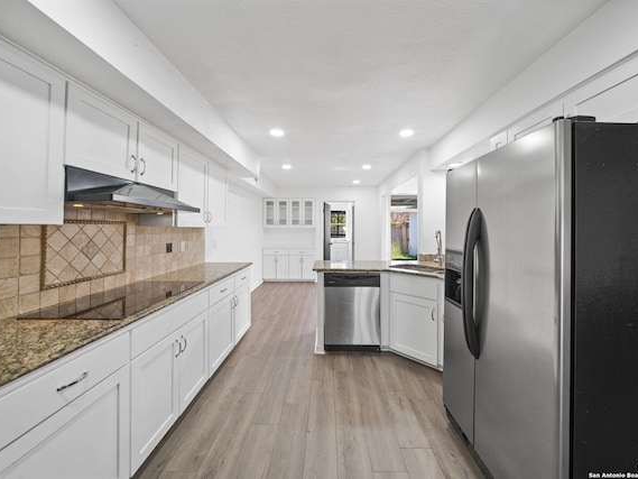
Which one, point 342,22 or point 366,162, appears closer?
point 342,22

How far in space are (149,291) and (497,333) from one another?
7.04ft

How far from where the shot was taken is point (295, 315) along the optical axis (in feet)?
15.9

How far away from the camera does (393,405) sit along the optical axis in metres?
2.36

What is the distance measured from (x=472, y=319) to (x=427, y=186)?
9.40 ft

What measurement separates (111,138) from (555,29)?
2589mm

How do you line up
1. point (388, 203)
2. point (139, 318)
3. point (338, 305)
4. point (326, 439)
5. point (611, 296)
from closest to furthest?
point (611, 296) < point (139, 318) < point (326, 439) < point (338, 305) < point (388, 203)

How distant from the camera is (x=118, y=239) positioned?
247 centimetres

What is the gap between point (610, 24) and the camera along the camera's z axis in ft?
4.92

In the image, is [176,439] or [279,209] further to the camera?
[279,209]

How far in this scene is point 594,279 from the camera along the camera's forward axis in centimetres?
110

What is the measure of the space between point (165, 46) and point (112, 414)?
2.01 m

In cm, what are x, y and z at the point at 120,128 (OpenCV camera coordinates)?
(-123, -69, 203)

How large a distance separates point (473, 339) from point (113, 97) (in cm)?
242

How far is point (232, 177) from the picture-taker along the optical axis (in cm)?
467

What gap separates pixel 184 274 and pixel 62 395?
203 cm

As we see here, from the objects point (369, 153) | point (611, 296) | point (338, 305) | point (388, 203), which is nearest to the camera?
point (611, 296)

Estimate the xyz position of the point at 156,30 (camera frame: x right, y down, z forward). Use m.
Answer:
(-0.91, -1.17, 1.82)

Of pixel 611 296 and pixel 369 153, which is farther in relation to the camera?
pixel 369 153

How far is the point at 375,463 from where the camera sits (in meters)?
1.76

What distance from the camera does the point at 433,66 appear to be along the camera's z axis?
215 cm

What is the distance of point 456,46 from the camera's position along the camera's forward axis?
191cm

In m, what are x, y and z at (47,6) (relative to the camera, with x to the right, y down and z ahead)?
(-1.01, -0.87, 1.23)
